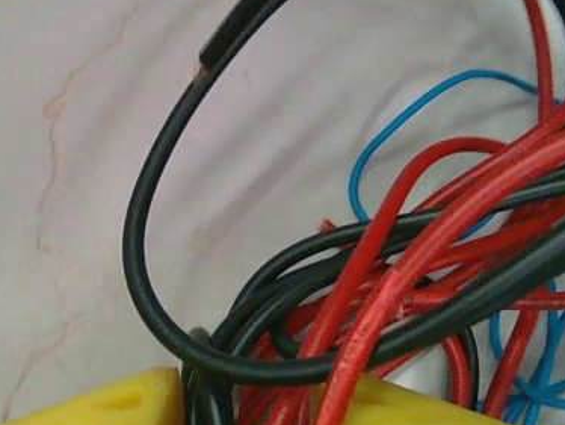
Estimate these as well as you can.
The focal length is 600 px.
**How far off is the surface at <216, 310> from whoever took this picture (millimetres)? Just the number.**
115

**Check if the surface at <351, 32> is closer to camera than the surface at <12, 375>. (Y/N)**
N.

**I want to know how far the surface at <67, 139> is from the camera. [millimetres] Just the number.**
117

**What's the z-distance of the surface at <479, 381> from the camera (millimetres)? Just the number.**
121

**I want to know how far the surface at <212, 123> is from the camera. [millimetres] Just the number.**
124

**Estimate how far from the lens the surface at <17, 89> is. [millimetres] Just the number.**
117

